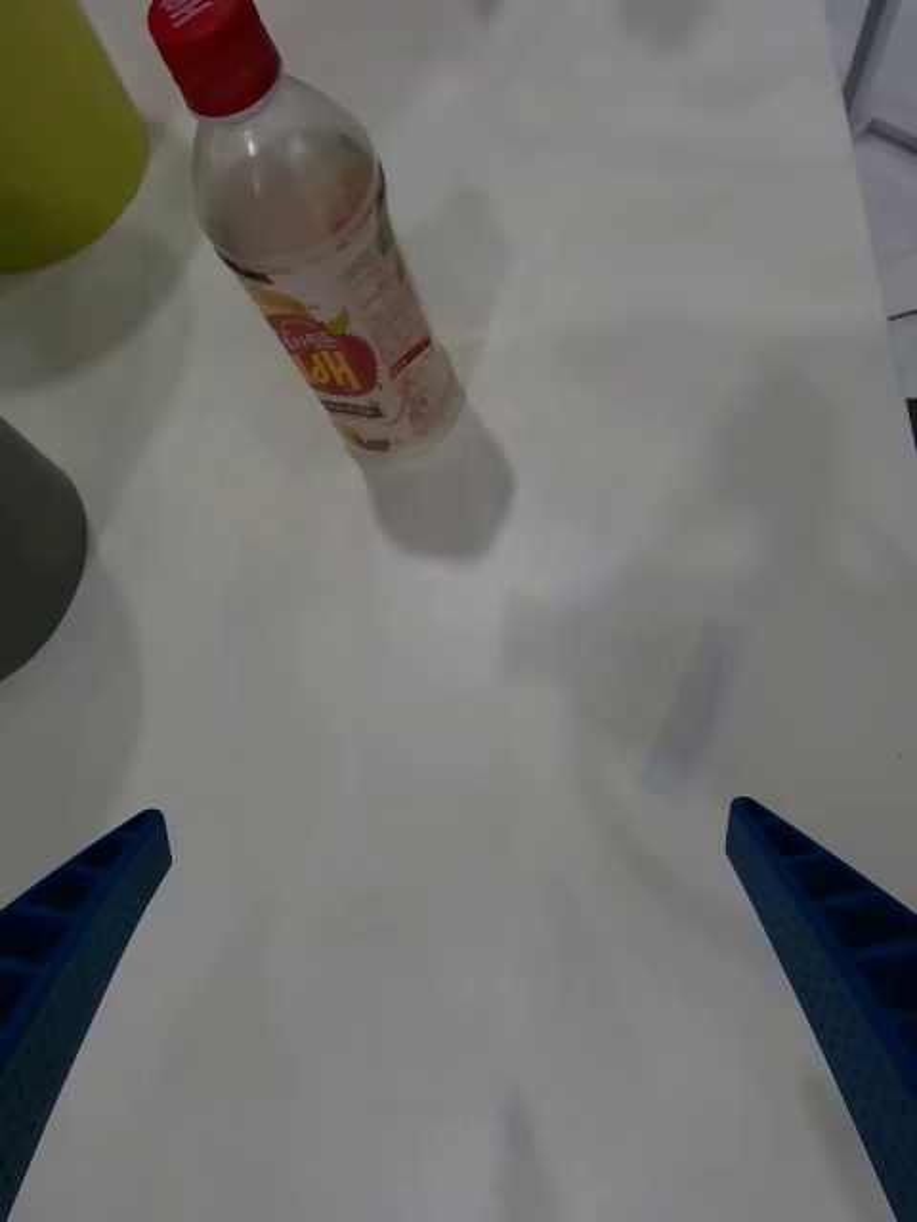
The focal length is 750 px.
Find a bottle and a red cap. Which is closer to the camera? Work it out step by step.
Bottle: pixel (300, 205), depth ≈ 24.8 cm
Red cap: pixel (218, 58), depth ≈ 21.2 cm
Depths: 21.2 < 24.8
Closer to the camera: red cap
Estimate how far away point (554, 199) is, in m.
0.423
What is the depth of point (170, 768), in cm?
36.9
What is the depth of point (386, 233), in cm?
27.6
